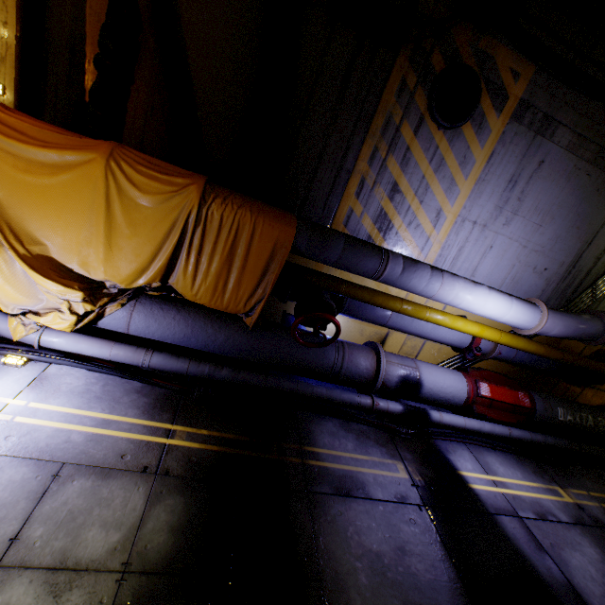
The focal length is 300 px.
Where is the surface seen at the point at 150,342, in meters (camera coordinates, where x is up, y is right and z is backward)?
(-0.56, -2.11, -4.21)

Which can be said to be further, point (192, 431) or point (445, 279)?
point (445, 279)

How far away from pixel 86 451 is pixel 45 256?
2173 mm

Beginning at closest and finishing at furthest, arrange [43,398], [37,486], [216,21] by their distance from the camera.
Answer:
1. [37,486]
2. [43,398]
3. [216,21]

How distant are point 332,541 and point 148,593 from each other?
1538mm

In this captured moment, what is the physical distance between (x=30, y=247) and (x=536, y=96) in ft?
23.8

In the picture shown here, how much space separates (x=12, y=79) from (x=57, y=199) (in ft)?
6.87

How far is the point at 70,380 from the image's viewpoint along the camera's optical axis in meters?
3.38

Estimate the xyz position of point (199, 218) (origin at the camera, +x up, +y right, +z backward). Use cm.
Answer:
(100, -122, -361)

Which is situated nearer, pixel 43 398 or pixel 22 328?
pixel 43 398

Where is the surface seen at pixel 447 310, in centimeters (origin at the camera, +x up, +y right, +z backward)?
(-16, 292, -610)

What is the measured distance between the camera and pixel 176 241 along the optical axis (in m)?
3.61

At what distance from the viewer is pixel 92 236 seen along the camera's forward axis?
3.45 metres

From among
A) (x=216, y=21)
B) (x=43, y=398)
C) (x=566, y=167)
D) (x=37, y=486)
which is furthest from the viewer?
(x=566, y=167)

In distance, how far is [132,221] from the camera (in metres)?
3.49

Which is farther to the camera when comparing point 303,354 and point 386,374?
point 386,374

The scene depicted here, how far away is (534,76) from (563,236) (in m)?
2.88

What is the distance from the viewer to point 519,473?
481 cm

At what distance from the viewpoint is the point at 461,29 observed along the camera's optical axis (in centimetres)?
426

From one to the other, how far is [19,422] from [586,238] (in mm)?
8990

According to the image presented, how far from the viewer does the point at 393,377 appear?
4.97 m

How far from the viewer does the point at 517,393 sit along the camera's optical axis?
5688 mm

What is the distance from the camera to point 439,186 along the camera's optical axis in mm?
5086
